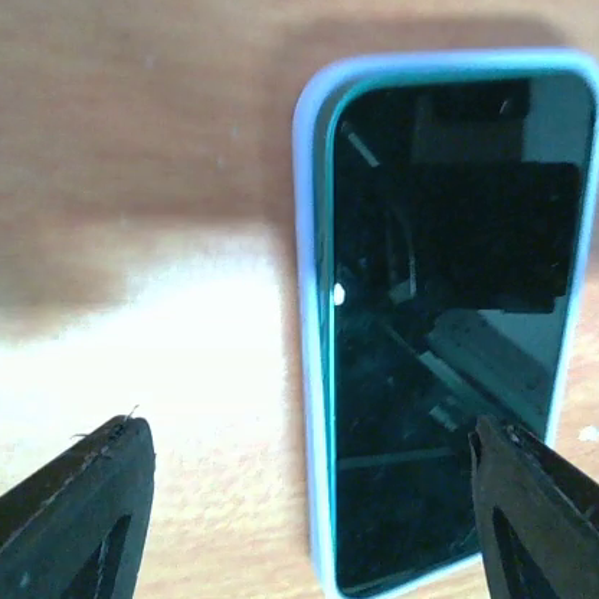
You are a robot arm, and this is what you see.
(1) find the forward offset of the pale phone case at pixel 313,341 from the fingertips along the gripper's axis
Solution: About 0.039 m
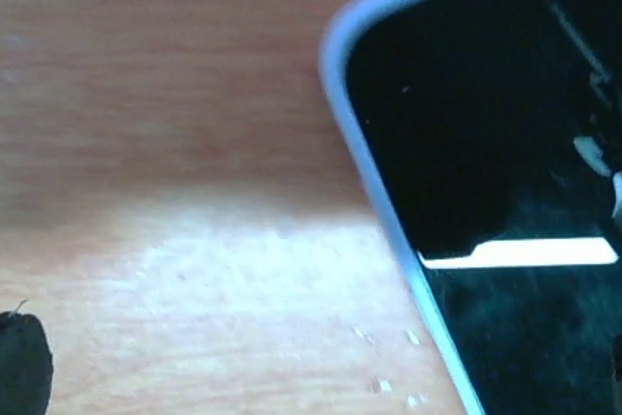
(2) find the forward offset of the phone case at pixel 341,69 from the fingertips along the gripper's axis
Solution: About 0.040 m
